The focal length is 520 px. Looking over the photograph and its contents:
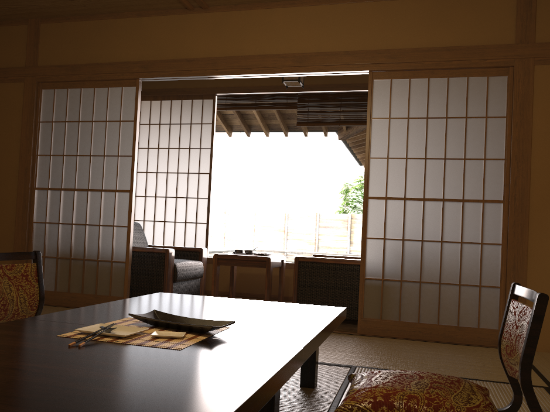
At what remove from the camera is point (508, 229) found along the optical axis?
3.51 metres

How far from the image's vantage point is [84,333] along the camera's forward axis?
1.59m

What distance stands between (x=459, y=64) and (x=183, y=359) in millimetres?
3134

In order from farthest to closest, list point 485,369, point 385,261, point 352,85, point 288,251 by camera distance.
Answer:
point 288,251, point 385,261, point 352,85, point 485,369

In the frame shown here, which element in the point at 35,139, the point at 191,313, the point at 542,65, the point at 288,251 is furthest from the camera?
the point at 288,251

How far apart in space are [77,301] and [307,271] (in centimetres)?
196

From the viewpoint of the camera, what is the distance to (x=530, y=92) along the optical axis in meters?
3.54

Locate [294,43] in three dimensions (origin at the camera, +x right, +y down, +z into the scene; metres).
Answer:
(0.15, -1.24, 4.02)

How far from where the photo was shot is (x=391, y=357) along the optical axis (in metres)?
3.04

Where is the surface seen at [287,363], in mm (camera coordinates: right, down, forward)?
(32, 409, 1338)

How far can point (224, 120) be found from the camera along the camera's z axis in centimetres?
747

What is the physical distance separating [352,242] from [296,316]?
955cm

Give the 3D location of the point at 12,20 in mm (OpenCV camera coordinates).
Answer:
(-2346, -1661, 4725)

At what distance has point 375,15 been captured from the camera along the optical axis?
152 inches

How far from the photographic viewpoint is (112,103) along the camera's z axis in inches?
320

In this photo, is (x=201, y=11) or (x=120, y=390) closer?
(x=120, y=390)

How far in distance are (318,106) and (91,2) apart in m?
2.51

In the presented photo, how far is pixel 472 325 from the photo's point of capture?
659cm

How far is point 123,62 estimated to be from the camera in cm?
439

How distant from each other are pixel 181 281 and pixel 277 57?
2207 mm

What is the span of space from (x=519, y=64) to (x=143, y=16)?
2945 millimetres

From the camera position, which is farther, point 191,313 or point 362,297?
point 362,297
